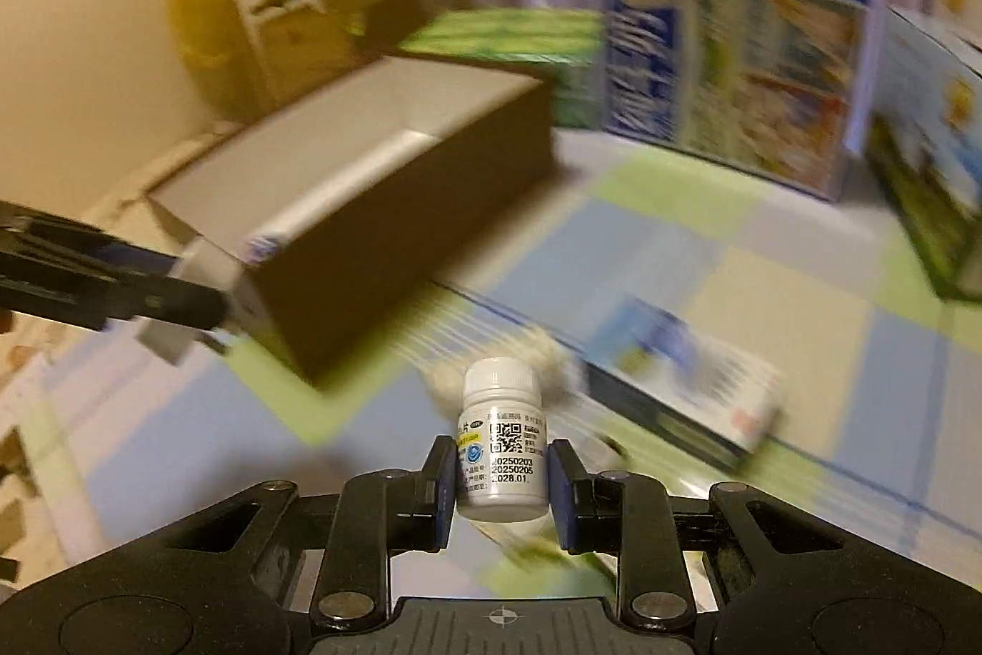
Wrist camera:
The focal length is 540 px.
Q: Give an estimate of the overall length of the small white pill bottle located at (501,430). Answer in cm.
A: 4.5 cm
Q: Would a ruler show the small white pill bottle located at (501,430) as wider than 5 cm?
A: no
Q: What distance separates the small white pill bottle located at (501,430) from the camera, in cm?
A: 13.5 cm
